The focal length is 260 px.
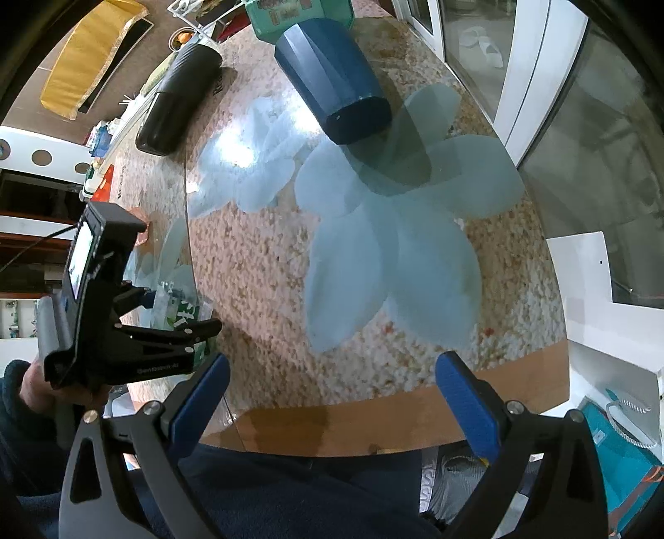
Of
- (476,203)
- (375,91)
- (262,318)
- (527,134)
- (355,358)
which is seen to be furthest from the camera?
(527,134)

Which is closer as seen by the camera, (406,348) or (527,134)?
(406,348)

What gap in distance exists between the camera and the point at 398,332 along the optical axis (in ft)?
0.583

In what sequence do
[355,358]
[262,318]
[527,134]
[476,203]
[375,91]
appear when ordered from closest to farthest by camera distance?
[375,91], [476,203], [355,358], [262,318], [527,134]

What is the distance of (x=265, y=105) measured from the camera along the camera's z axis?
0.750 feet

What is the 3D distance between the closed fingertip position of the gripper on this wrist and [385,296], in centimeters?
6.9

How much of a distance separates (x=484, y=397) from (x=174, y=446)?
0.347 feet

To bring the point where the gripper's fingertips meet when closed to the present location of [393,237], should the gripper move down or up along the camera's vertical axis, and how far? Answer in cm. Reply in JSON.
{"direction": "up", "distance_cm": 6.9}

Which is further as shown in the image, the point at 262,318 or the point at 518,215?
the point at 262,318

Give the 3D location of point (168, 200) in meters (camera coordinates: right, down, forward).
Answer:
(-0.229, -0.112, 0.285)

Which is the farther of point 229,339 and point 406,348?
point 229,339

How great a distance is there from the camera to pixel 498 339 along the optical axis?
15.1cm

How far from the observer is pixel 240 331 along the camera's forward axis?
9.02 inches

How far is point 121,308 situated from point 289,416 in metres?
0.187

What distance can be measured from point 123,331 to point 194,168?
8.80 inches

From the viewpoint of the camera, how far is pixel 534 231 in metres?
0.141

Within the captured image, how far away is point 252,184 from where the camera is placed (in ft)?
0.748

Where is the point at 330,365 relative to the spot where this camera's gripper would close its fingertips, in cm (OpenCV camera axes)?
(-0.4, 3.0, 6.7)

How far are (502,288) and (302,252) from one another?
0.157m

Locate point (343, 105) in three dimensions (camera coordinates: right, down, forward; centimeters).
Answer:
(0.6, -11.7, 14.0)

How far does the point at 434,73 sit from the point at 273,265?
23.9 centimetres

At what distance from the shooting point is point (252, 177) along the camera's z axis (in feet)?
0.750

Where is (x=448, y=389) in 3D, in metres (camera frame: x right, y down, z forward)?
(0.050, 0.047, 0.096)

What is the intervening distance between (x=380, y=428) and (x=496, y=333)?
0.383ft

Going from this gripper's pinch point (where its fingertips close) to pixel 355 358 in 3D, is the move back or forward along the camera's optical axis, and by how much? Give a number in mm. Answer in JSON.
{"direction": "forward", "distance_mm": 60}

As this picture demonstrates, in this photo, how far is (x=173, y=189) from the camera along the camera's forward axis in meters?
0.281

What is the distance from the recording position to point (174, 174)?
11.16 inches
